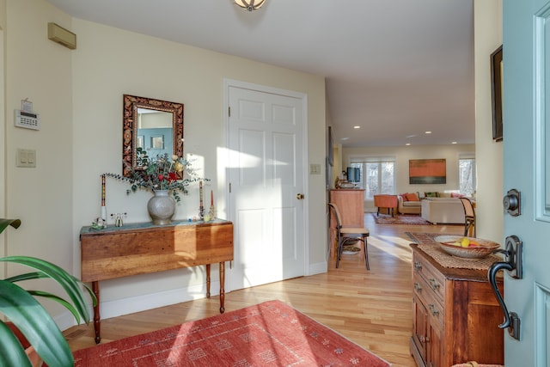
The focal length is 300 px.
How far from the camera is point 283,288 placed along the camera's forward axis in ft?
10.3

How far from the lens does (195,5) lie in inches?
86.4

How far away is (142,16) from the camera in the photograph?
7.71ft

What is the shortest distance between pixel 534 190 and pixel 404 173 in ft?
37.1

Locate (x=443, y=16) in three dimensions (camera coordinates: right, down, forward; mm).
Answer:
(1279, -1269, 2311)

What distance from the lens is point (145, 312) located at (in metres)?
2.55

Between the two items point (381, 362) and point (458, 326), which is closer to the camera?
point (458, 326)

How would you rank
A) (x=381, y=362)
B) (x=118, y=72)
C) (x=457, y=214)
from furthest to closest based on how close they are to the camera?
(x=457, y=214)
(x=118, y=72)
(x=381, y=362)

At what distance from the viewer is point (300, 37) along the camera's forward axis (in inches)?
105

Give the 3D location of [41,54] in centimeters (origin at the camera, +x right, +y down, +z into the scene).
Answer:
(-162, -89, 211)

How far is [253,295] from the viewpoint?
2.95 m

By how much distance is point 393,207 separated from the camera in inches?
398

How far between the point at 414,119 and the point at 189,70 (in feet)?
16.6

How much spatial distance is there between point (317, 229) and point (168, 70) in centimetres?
236

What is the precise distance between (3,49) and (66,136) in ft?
2.13

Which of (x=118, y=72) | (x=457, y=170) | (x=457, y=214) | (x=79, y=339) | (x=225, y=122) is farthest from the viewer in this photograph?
(x=457, y=170)

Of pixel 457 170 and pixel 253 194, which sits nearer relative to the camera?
pixel 253 194

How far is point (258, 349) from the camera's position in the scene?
1.93 meters

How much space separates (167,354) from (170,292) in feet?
2.94

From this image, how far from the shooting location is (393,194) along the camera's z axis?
441 inches

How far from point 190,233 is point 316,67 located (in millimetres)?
2252

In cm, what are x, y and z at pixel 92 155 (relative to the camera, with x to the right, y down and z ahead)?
(-146, -23, 242)

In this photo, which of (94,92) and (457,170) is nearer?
(94,92)
